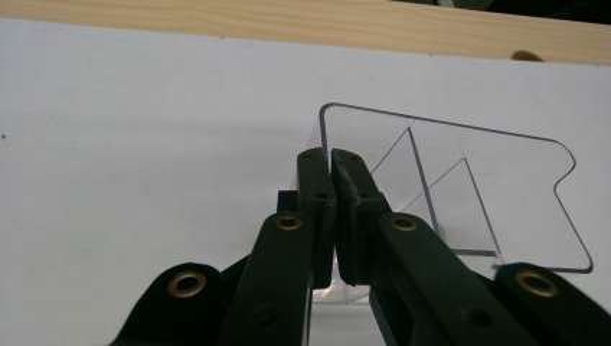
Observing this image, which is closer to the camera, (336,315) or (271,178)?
(336,315)

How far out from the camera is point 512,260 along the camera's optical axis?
0.233m

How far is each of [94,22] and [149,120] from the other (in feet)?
0.415

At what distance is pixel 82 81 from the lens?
226 mm

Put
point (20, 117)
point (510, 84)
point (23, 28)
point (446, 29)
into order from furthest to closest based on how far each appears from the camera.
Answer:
point (446, 29) → point (510, 84) → point (23, 28) → point (20, 117)

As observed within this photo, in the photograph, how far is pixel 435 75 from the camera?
292mm

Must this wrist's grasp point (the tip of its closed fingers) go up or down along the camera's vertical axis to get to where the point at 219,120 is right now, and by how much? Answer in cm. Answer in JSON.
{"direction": "up", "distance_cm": 4.7}

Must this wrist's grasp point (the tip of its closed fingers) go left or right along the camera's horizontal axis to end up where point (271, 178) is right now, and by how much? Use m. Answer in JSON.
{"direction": "left", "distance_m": 0.034}

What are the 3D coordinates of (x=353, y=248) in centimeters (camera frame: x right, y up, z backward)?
(1.3, -2.1, -8.5)

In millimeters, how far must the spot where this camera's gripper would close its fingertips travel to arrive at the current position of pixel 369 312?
125

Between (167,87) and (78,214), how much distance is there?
108mm

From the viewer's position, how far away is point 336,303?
0.201 meters

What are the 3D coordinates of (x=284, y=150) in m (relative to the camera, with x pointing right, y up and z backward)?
(-0.016, 0.017, -0.235)

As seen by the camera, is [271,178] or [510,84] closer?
[271,178]

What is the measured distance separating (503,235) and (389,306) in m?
0.214

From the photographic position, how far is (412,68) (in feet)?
0.952

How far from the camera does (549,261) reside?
9.37 inches

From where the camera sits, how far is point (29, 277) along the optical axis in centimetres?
17.5

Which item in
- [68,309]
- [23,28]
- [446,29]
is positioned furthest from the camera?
[446,29]

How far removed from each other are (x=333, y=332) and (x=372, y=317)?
0.090 feet

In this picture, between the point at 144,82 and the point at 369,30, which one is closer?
the point at 144,82

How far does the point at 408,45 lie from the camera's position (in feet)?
1.087

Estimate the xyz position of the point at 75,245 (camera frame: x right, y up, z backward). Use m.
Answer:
(-0.137, -0.043, -0.185)

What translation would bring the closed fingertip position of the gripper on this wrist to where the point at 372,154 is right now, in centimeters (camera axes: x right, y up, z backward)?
(4.3, 2.2, -13.2)

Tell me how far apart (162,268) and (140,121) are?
10.5 cm

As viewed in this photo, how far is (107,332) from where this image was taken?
0.562 ft
